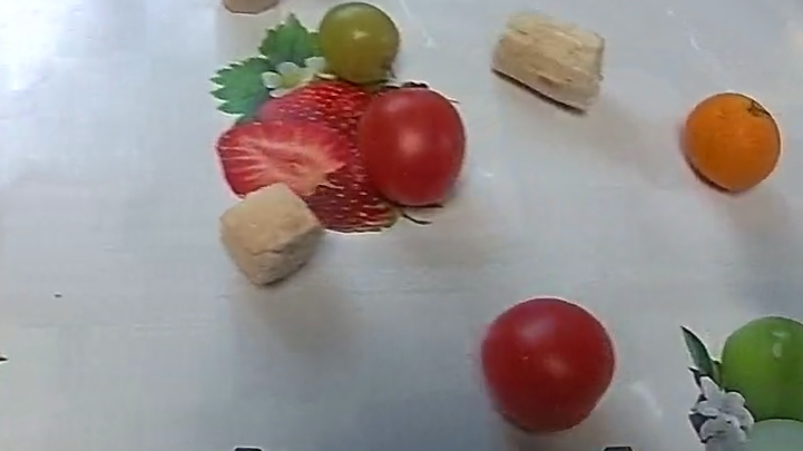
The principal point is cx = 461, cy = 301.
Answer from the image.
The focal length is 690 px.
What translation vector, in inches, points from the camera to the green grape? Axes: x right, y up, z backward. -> (-0.9, 3.1, -8.2)
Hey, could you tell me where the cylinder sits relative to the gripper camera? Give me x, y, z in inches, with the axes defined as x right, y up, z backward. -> (1.5, 3.0, -8.5)
